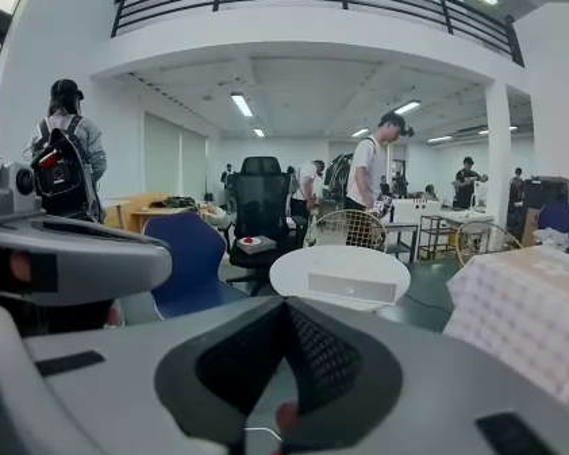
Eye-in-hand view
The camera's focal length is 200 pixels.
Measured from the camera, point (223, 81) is 286.5cm away.
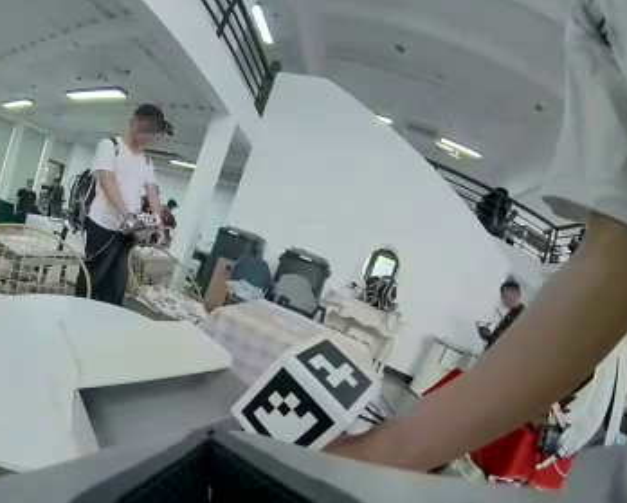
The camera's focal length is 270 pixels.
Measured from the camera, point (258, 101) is 396.1cm away.
